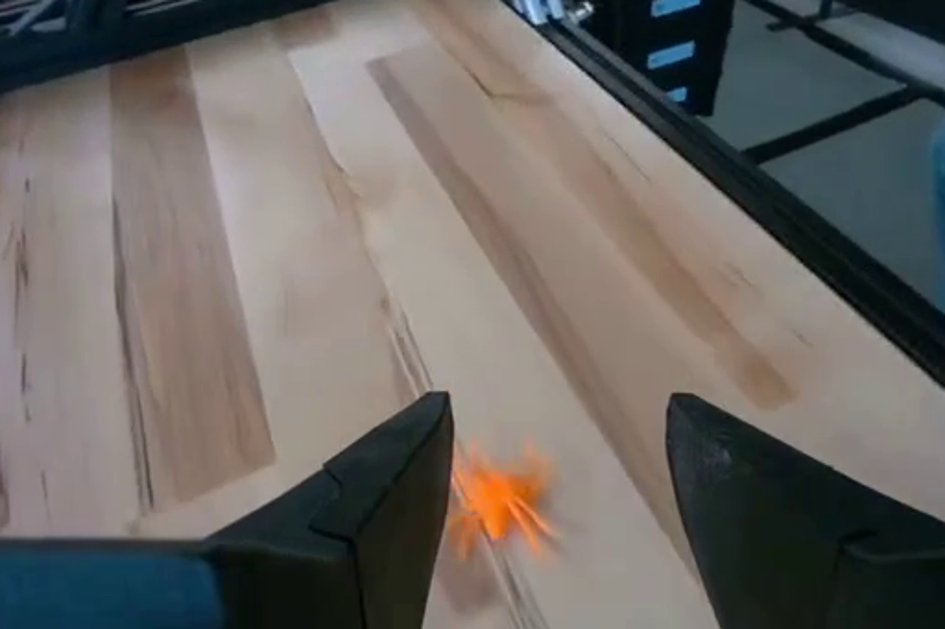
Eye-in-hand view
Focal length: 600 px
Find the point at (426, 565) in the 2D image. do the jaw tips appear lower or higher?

higher

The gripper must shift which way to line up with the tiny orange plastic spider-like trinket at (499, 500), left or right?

left

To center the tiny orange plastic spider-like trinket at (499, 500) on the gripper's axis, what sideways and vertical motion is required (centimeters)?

1.4 cm to the left, then 4.7 cm down

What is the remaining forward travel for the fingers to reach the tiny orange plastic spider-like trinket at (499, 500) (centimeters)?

about 4.0 cm

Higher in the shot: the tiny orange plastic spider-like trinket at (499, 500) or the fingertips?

the fingertips

